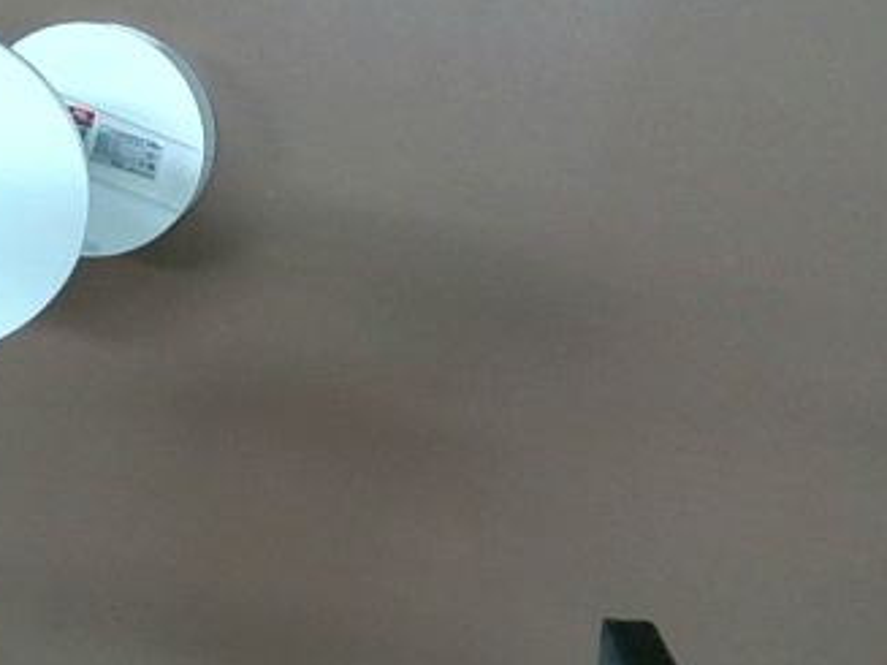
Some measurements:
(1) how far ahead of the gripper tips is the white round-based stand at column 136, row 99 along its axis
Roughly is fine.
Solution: 14 in
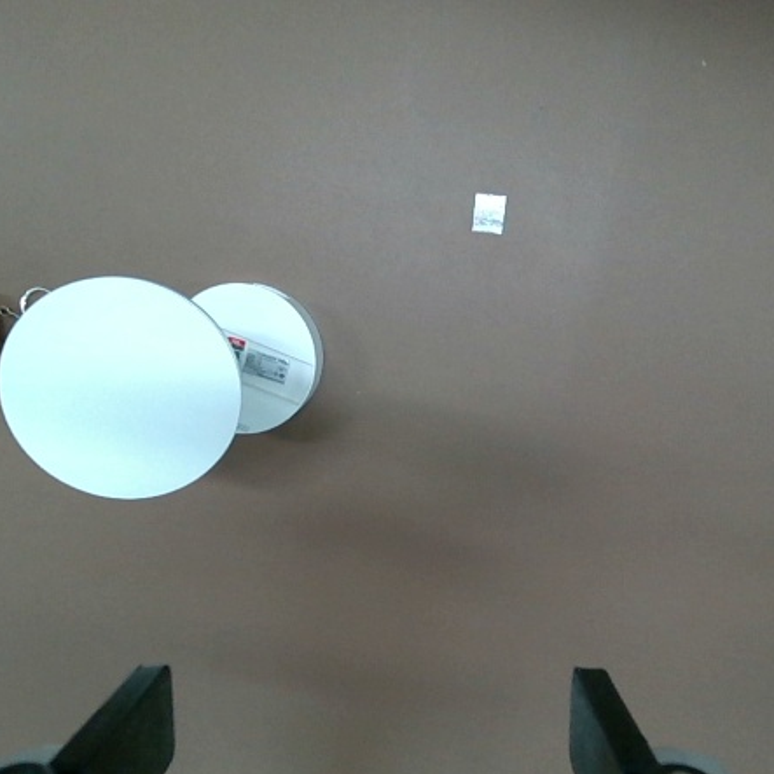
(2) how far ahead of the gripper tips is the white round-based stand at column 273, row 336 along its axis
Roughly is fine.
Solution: 14 in
